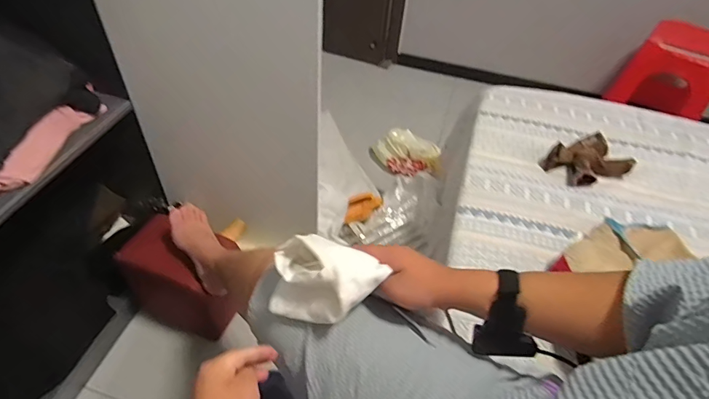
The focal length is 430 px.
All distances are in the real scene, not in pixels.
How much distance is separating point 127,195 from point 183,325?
40.8cm

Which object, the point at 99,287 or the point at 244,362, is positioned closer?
the point at 244,362

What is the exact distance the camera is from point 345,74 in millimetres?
2493

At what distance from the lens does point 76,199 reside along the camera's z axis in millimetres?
1166

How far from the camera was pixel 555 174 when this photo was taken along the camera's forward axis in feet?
3.243

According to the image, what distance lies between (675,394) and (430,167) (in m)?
1.486

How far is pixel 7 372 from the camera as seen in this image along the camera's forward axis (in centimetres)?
94.3

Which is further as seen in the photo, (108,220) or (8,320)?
(108,220)

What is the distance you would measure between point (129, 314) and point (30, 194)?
501 millimetres

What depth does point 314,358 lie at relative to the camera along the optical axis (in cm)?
50.7

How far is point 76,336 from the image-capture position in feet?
3.499

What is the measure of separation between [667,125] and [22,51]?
5.108 feet

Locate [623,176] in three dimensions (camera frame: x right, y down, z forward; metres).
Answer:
(0.627, -0.053, 0.998)

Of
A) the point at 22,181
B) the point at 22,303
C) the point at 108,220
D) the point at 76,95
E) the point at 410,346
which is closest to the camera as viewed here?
the point at 410,346

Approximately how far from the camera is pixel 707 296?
0.349 metres

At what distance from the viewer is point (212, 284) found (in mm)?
957

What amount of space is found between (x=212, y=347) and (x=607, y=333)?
3.179 feet

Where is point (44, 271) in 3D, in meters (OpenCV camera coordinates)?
(-0.750, 0.173, 1.035)

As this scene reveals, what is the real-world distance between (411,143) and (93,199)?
108.6 centimetres

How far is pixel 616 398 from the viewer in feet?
0.882

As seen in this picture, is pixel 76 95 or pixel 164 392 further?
pixel 164 392

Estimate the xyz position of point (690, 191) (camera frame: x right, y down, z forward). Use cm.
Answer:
(78.6, -2.0, 100.1)

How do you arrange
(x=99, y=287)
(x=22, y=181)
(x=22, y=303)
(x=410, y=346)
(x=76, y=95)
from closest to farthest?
1. (x=410, y=346)
2. (x=22, y=181)
3. (x=76, y=95)
4. (x=22, y=303)
5. (x=99, y=287)
